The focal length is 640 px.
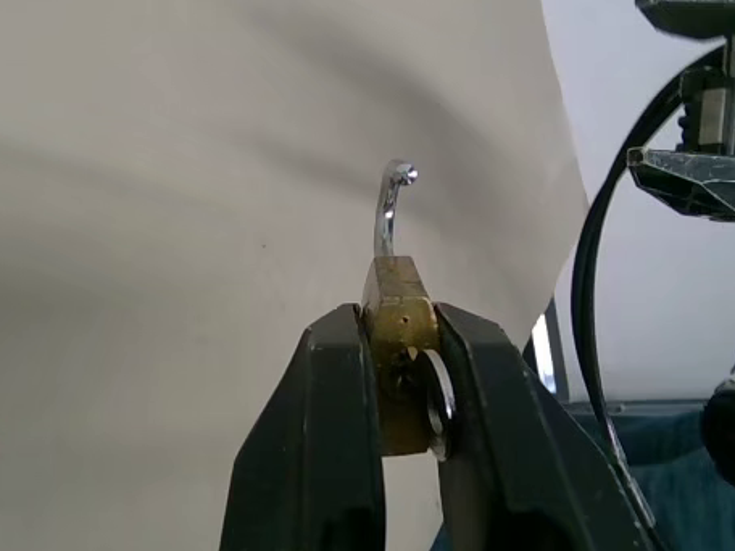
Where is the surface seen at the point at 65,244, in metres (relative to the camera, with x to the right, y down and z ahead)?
(-0.075, -0.008, 0.155)

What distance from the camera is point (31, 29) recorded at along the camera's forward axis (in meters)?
0.15

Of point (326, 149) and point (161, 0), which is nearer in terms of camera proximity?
point (161, 0)

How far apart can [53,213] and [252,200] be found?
75mm

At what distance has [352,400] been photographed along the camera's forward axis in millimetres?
70

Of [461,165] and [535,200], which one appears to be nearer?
[461,165]

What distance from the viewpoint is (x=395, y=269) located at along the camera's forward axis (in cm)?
11.0

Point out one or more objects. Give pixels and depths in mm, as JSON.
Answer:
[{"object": "padlock", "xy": [397, 319], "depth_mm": 90}]

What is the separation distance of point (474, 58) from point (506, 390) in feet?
1.27

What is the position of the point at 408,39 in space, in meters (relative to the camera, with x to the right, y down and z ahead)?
(0.022, -0.127, 0.344)

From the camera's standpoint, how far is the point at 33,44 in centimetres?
15.5

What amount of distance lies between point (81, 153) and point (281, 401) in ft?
0.39

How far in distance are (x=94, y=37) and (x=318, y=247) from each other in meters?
0.11

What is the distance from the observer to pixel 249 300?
0.21 m

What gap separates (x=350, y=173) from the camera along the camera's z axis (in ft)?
0.90

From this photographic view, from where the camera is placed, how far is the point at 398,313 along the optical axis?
9.1cm

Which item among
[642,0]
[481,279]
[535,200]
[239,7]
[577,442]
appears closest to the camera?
[577,442]

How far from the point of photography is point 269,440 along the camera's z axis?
6.8cm
